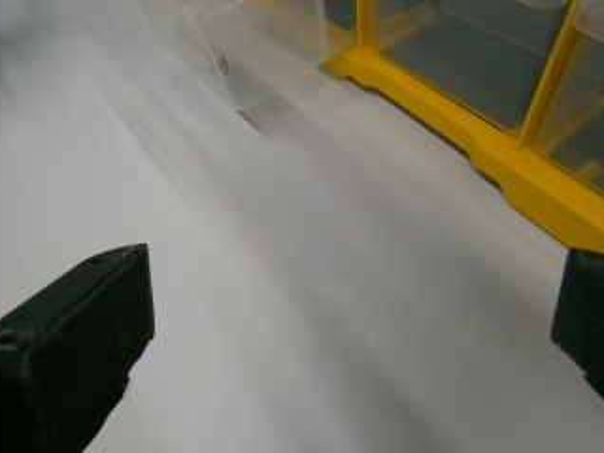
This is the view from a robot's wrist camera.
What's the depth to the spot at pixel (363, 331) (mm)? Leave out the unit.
180
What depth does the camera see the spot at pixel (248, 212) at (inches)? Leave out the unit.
9.0
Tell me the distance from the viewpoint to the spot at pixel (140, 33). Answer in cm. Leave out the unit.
36.1
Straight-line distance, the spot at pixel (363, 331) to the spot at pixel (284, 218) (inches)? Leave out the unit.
3.0
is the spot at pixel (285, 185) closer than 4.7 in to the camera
no
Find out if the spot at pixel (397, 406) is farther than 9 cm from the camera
yes
